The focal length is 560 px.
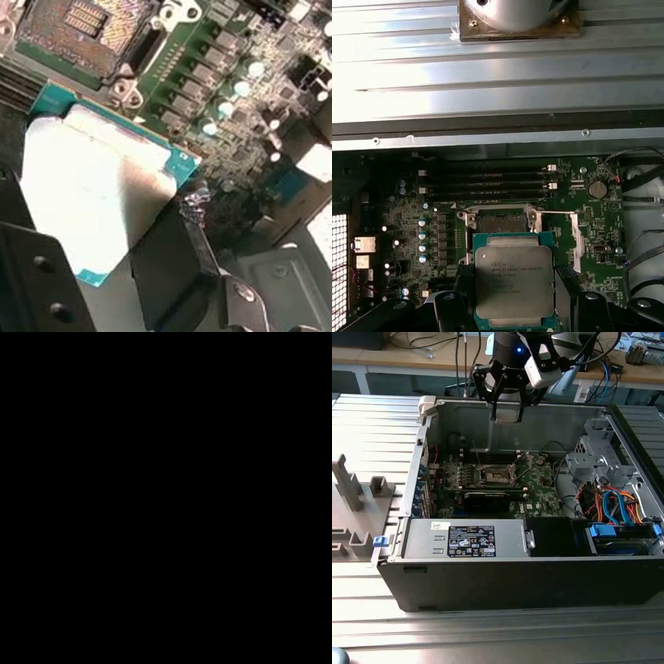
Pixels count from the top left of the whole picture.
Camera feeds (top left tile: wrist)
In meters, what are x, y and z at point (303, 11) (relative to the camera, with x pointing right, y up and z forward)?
(0.064, 0.074, 0.293)

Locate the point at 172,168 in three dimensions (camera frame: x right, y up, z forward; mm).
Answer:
(1, -1, 151)

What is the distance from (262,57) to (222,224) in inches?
4.42

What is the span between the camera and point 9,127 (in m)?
0.133

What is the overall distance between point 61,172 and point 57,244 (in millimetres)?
49

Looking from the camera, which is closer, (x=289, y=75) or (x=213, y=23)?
(x=213, y=23)

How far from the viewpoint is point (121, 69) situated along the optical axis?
12.19 inches

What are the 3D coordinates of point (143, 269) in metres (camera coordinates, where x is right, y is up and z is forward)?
(-0.006, -0.027, 0.147)

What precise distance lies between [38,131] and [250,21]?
20.1 cm

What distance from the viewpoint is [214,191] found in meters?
0.363

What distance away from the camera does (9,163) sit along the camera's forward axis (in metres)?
0.121

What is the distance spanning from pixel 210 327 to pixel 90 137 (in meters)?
0.056

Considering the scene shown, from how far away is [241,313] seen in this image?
4.46 inches

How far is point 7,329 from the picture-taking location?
0.241 ft

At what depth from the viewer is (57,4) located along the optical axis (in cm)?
28.4

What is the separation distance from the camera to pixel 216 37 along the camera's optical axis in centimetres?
30.5

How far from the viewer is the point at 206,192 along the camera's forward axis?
0.360 m

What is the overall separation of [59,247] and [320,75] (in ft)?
0.858

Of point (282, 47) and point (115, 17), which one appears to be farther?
point (282, 47)

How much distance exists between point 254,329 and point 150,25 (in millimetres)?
219
